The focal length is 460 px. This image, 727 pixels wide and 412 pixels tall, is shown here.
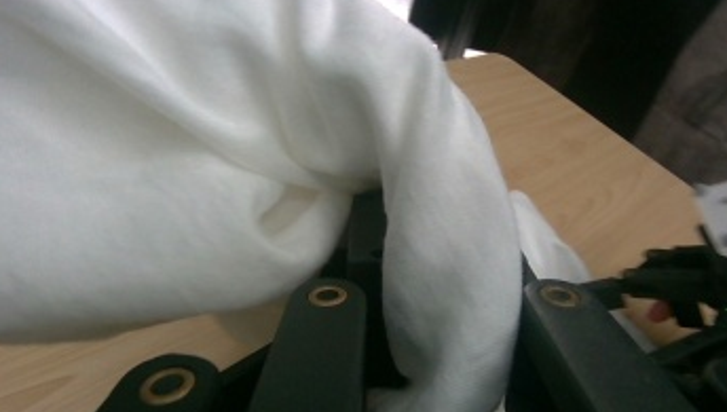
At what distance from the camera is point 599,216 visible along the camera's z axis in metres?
0.414

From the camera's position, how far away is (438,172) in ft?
0.271

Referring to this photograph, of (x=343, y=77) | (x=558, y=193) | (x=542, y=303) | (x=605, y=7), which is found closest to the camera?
(x=542, y=303)

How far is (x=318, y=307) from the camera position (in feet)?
0.230

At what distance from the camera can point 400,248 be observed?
0.266 feet

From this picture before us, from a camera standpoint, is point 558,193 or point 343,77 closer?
point 343,77

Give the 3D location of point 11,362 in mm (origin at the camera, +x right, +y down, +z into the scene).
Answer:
(-186, 83, 244)

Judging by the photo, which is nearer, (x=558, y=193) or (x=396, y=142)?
(x=396, y=142)

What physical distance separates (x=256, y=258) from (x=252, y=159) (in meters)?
0.022

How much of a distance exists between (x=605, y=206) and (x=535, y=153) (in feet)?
0.277

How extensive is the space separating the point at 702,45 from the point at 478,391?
133.8 cm

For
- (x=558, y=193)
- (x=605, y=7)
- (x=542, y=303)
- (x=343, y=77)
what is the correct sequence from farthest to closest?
(x=605, y=7)
(x=558, y=193)
(x=343, y=77)
(x=542, y=303)

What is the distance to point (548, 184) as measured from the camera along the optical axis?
0.432 metres

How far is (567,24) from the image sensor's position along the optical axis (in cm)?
136.4

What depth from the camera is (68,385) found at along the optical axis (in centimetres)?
24.1

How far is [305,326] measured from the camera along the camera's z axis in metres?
0.066

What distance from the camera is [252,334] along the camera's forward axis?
272mm

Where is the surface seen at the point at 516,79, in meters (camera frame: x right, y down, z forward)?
(0.192, -0.159, 0.570)

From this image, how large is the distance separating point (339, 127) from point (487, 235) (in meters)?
0.039

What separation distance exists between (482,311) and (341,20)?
0.214ft

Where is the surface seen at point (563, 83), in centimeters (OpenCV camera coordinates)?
(62.8, -38.5, 142.5)

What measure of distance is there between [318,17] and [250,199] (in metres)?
0.041
